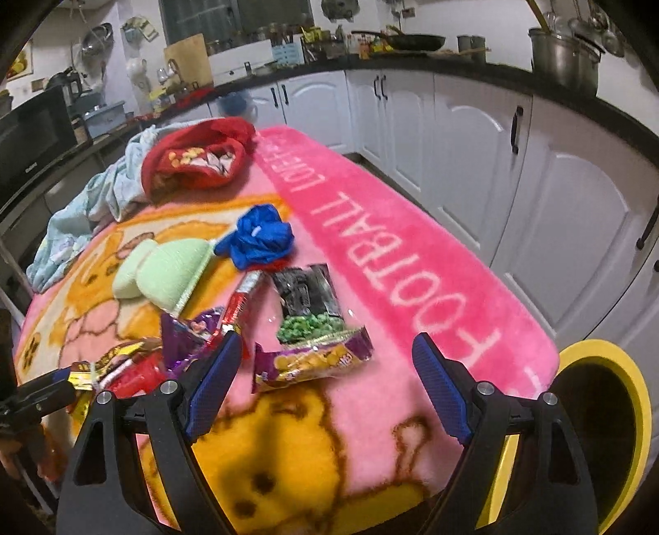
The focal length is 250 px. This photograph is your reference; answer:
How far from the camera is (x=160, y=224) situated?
0.331 m

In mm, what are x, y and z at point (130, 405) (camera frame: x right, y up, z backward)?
(-74, -51, -62)

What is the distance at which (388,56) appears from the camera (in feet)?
2.511

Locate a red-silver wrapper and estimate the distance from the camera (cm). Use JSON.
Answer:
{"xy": [243, 301], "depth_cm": 17.4}

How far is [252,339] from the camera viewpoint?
178 millimetres

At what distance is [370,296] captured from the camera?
0.192 metres

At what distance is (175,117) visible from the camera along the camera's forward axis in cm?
107.8

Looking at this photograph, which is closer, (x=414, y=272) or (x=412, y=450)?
(x=412, y=450)

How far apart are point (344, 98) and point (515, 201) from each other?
123.0 cm

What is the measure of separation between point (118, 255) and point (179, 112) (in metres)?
1.292

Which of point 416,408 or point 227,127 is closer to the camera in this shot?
point 416,408

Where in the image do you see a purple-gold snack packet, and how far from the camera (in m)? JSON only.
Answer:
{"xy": [313, 362], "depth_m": 0.139}

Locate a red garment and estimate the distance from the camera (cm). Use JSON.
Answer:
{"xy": [198, 161], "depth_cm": 30.7}

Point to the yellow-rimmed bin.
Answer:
(610, 412)

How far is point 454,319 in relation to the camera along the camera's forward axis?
166 mm

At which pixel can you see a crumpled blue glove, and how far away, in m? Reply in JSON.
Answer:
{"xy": [260, 239], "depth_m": 0.215}

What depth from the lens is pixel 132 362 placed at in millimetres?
141

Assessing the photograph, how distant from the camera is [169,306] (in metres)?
0.189

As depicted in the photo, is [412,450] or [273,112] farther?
[273,112]

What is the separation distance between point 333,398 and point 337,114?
161.2 centimetres

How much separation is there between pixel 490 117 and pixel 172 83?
6.256 feet

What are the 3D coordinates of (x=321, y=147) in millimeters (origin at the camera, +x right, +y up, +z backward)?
(-12, 230, -439)
